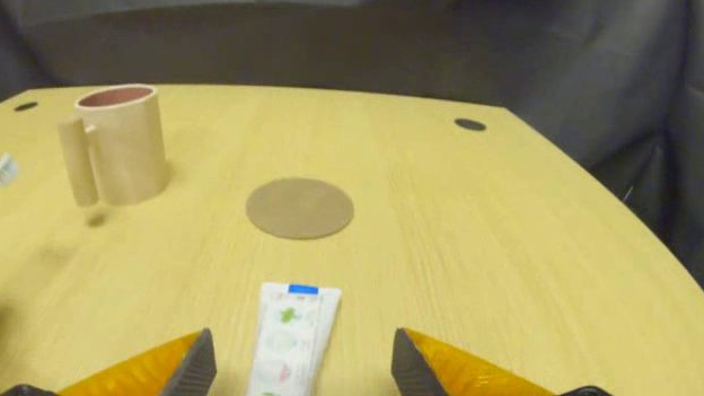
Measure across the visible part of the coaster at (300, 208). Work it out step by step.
True size ~ 8.5 cm
Edges: (246, 208), (352, 208)
Size in pixels = 352 - 246 = 106 px
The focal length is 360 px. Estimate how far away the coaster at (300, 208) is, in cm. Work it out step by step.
Distance from the camera = focal length * true size / size in pixels = 360 * 8.5 / 106 = 28.9 cm
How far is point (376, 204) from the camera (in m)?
0.301
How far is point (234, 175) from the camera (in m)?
0.334
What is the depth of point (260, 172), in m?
0.343
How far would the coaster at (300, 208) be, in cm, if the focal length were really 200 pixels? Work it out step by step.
Distance from the camera = focal length * true size / size in pixels = 200 * 8.5 / 106 = 16.0 cm
